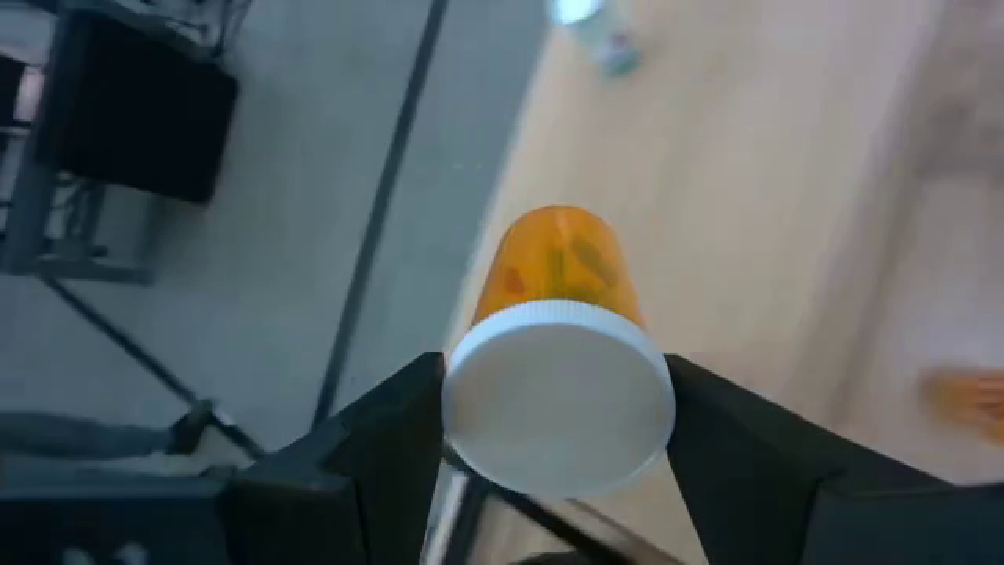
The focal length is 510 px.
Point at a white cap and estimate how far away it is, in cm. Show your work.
Pixel: (559, 405)
Edge pixels: (443, 398), (673, 398)
Apparent span = 673 - 443 = 230 px
True span ≈ 4.1 cm
Distance from the camera = focal length · true span / apparent span = 510 · 4.1 / 230 = 9.1 cm
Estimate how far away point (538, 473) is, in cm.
9.8
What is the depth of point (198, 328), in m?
2.315
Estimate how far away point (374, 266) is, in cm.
175.0
